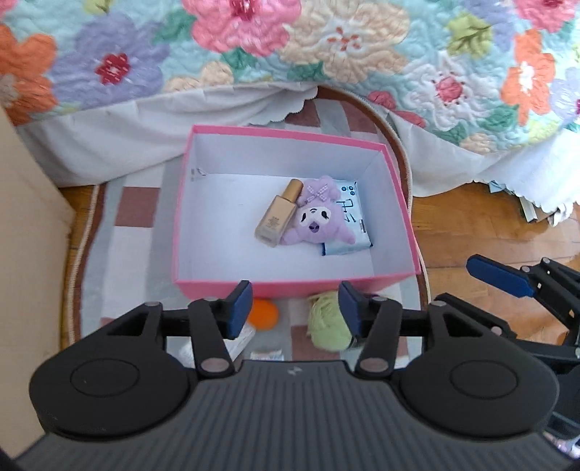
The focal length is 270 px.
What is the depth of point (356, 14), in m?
0.23
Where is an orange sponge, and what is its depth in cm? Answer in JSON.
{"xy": [262, 316], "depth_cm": 31.5}
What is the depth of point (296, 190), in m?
0.41
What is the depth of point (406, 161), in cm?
42.7
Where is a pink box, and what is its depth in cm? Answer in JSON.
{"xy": [234, 169], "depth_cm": 41.3}
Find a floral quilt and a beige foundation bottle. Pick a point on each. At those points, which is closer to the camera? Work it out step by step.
Floral quilt: at (486, 74), depth ≈ 24.1 cm
Beige foundation bottle: at (270, 229), depth ≈ 36.6 cm
Comparison: 24.1 < 36.6
Closer to the camera: floral quilt
